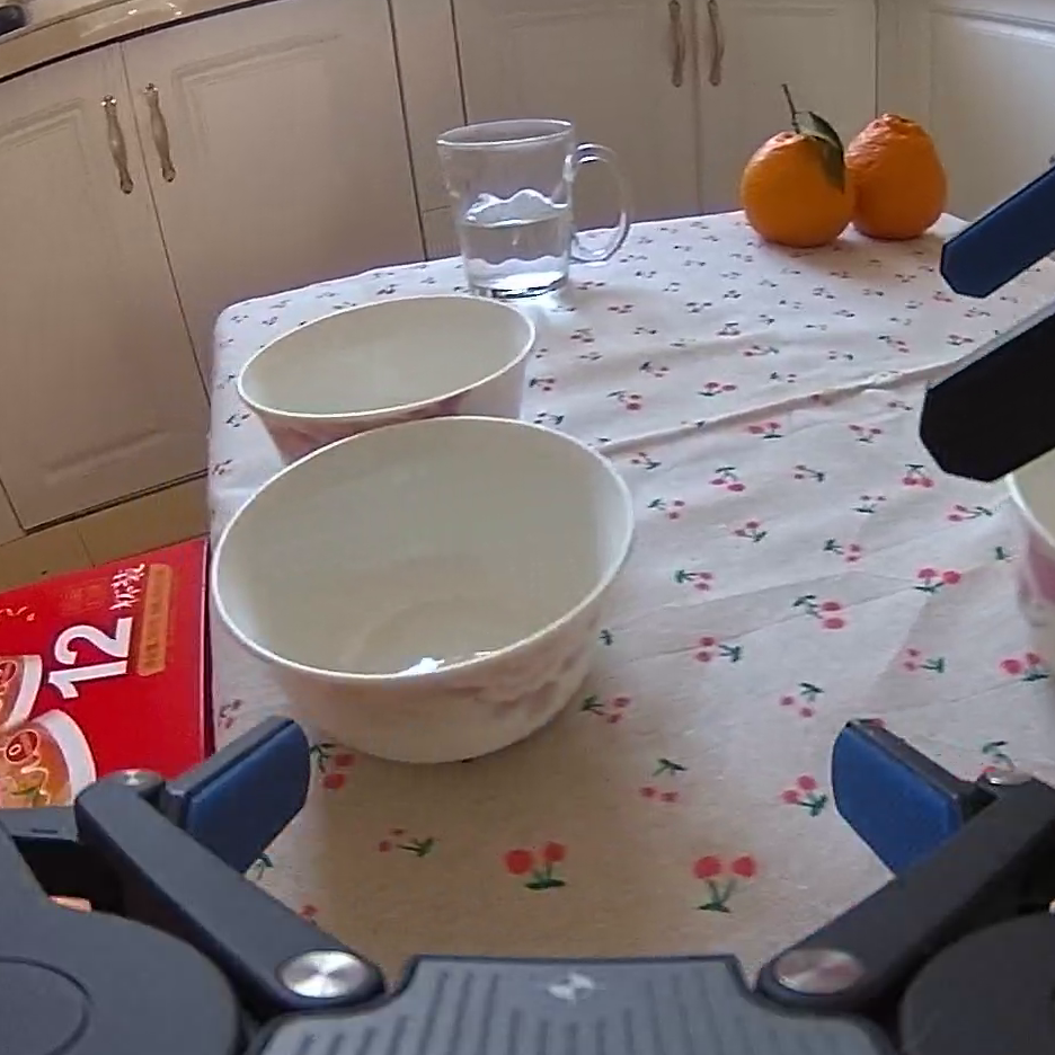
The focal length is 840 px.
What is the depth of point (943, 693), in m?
0.215
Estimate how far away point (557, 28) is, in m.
1.055
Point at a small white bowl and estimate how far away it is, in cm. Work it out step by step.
Position in the image: (383, 363)
Edge pixels: (242, 399), (535, 341)
Apparent size = √((535 - 242)² + (399 - 341)²) = 299 px
Actual size ≈ 10.7 cm
Depth = focal length · actual size / apparent size = 840 · 10.7 / 299 = 30.1 cm
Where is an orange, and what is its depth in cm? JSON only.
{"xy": [896, 175], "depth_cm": 51.4}
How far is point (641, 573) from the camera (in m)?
0.266
